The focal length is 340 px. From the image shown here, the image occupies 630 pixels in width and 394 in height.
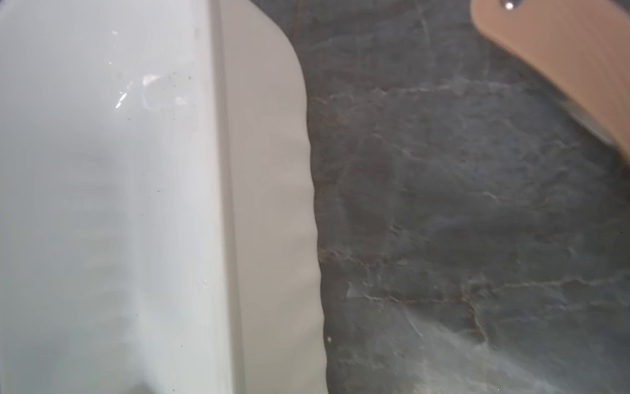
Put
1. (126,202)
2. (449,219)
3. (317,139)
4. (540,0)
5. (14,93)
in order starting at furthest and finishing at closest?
(126,202) > (14,93) > (317,139) > (449,219) > (540,0)

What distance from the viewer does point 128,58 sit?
0.557 ft

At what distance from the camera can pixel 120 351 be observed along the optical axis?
194 mm

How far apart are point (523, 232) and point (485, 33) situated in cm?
5.6

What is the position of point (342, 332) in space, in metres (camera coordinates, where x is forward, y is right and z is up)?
(0.138, 0.011, -0.052)

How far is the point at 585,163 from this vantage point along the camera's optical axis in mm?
97

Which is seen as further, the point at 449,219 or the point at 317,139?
the point at 317,139

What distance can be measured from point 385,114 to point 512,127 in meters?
0.040

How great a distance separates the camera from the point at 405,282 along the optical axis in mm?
124

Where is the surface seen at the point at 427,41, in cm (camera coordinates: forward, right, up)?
(11.7, 3.7, 4.8)

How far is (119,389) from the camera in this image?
191mm

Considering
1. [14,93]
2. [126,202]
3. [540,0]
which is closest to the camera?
[540,0]

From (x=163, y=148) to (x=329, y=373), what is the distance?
0.133m

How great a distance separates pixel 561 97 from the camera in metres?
0.099

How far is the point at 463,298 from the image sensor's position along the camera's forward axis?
0.376 feet

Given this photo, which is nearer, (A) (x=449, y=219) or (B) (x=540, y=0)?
(B) (x=540, y=0)

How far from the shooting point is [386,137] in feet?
0.410

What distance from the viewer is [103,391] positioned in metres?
0.185

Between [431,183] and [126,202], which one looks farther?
[126,202]

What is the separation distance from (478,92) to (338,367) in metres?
0.110

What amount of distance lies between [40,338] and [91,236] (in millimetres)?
54

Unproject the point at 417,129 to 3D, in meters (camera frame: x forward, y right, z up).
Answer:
(0.120, 0.035, 0.022)

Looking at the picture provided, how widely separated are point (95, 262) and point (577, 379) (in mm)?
223
